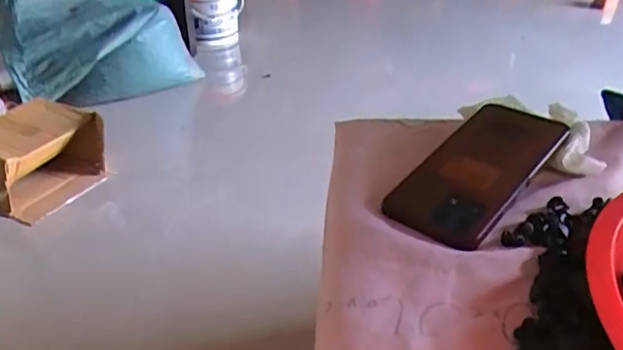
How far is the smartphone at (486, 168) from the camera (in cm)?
42.0
